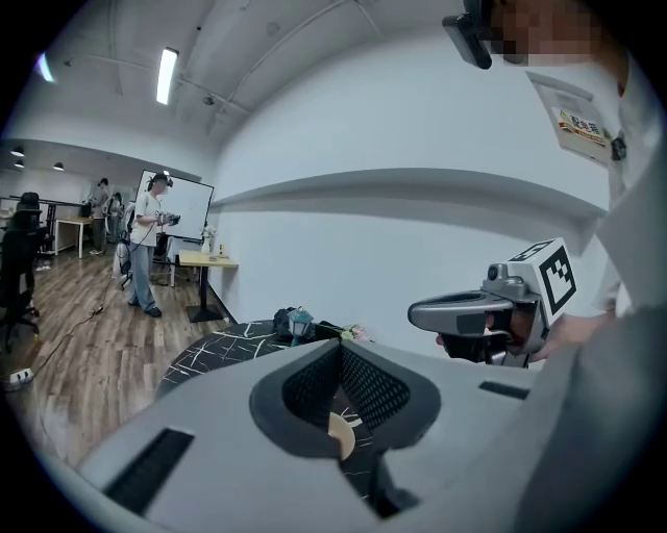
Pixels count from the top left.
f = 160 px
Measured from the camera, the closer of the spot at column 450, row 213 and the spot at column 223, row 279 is the spot at column 450, row 213.
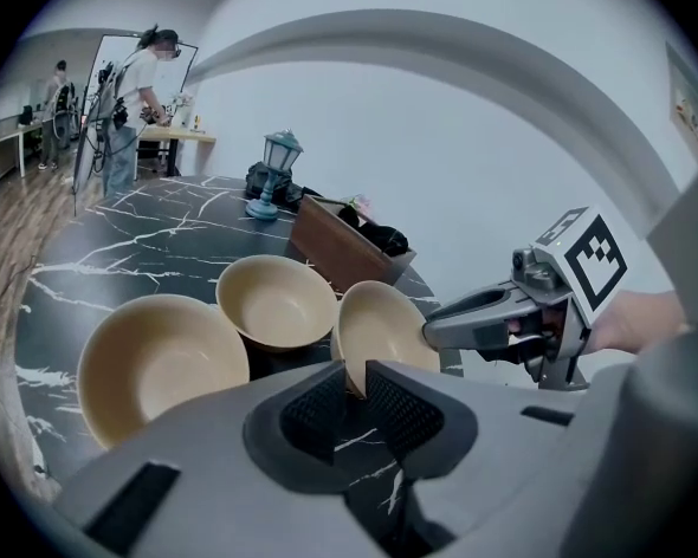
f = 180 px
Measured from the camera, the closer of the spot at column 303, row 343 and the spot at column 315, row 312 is the spot at column 303, row 343.
